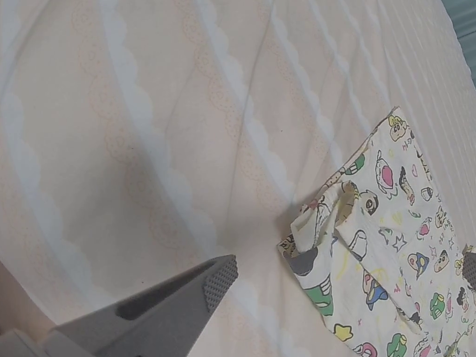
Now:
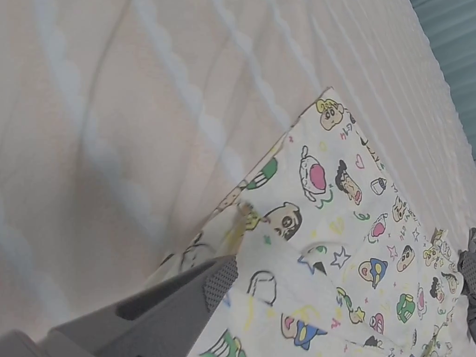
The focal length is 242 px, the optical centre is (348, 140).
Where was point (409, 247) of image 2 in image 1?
[445, 252]
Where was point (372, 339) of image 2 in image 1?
[417, 315]
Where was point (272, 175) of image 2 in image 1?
[361, 167]
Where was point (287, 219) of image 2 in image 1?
[369, 202]
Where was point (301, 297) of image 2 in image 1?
[379, 259]
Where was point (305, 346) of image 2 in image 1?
[370, 307]
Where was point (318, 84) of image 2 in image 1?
[389, 103]
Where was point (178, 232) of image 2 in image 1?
[300, 198]
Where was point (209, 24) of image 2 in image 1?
[321, 46]
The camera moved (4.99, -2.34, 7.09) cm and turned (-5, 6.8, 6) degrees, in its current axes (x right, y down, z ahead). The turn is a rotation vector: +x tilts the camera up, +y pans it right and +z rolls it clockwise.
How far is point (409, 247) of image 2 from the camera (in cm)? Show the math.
In image 1: (445, 252)
Lens distortion: too large to triangulate
Depth by eye ≈ 37.8 cm
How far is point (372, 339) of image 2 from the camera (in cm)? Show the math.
In image 1: (417, 315)
Lens distortion: too large to triangulate
Depth by eye ≈ 20.9 cm
